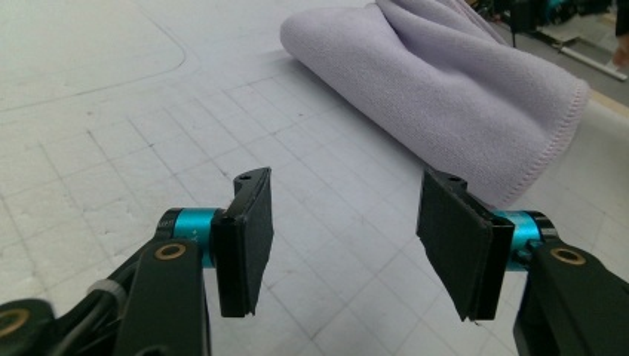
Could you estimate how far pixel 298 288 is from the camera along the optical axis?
0.419 ft

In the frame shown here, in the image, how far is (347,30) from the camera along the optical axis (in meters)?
0.22

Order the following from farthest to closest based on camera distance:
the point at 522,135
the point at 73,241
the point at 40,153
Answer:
the point at 522,135 > the point at 40,153 > the point at 73,241

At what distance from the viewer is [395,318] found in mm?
128

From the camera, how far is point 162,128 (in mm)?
172

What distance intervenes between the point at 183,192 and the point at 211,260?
8.0cm

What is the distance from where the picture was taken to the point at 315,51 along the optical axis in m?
0.22

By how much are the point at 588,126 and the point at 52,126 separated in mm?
400

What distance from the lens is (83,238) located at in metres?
0.12

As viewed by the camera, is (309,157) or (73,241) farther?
(309,157)

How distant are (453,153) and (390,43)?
8.6cm

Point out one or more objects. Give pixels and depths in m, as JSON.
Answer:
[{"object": "towel", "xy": [445, 95], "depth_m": 0.185}]

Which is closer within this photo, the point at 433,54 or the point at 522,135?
the point at 522,135

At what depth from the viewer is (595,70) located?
2.46 meters

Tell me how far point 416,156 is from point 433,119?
0.03 m

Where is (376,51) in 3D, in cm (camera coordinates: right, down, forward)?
(3.9, -8.1, 20.5)

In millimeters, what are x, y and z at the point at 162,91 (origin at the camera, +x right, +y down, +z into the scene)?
(-92, -52, 193)

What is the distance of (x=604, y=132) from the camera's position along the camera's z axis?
0.950 feet
